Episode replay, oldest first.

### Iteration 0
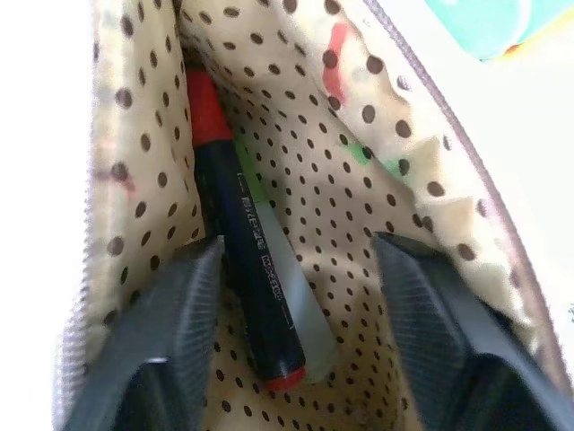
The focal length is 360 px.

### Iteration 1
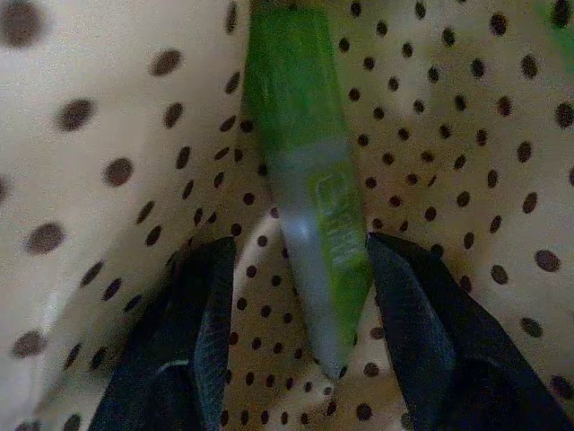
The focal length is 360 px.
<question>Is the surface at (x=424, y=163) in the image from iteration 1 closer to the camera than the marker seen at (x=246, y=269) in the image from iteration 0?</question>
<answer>Yes.</answer>
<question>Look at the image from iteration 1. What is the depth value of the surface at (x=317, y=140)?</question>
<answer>9.6 cm.</answer>
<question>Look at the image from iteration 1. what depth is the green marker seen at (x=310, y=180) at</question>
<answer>9.9 cm.</answer>
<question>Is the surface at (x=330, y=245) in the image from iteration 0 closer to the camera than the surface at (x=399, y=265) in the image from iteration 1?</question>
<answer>No.</answer>
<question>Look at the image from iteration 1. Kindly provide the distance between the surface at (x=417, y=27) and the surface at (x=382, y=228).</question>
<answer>5.6 cm.</answer>
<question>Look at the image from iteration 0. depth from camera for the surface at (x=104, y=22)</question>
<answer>6.6 cm.</answer>
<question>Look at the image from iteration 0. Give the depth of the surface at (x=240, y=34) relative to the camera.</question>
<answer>9.7 cm.</answer>
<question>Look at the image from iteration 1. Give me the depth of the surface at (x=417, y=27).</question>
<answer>9.3 cm.</answer>
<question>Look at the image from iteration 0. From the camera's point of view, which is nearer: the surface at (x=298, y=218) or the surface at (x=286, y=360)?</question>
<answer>The surface at (x=286, y=360).</answer>
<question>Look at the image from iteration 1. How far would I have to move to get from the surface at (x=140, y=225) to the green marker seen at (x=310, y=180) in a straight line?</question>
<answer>5.0 cm.</answer>
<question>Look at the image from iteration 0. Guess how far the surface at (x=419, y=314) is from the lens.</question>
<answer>7.4 cm.</answer>
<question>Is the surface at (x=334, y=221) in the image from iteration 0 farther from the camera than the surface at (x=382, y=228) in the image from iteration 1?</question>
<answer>Yes.</answer>
